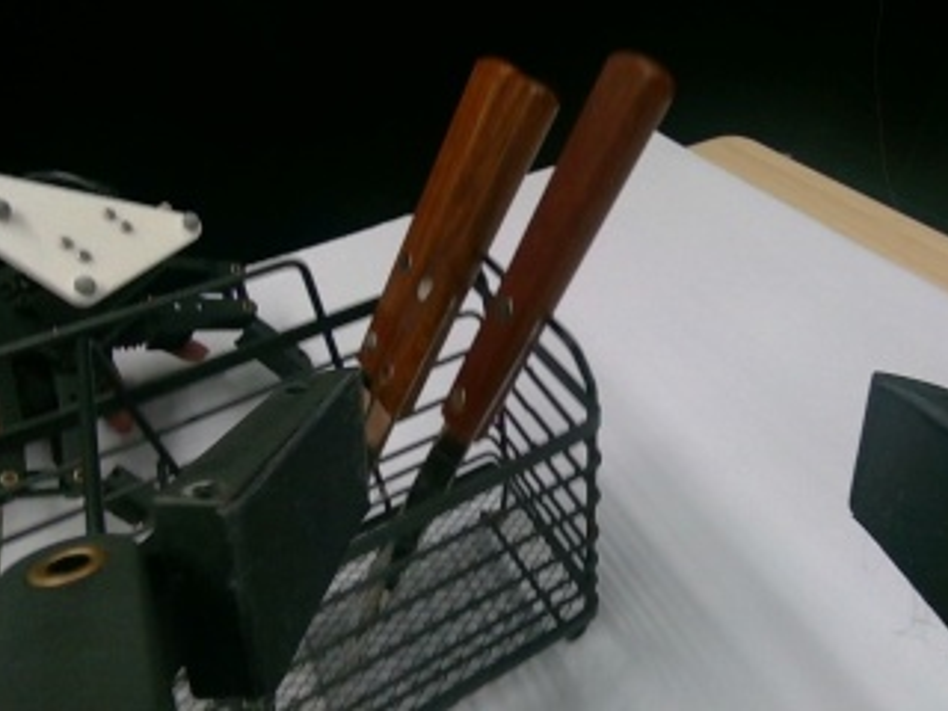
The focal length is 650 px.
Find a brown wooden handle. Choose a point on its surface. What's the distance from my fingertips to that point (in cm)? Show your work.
Where the fingertips would meet: pixel (598, 392), depth: about 11.2 cm
Brown wooden handle: pixel (632, 93), depth: about 12.6 cm
Ahead = object depth - fingertip depth = 12.6 - 11.2 = 1.4 cm
Right of the fingertips: about 0.8 cm
Down from the fingertips: about -5.8 cm
Total distance = sqrt(ahead^2 + right^2 + down^2) = sqrt(1.4^2 + 0.8^2 + (-5.8)^2) = 6.0 cm
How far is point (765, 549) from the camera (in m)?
0.272
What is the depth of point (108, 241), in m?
0.238
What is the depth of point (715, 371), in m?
0.349
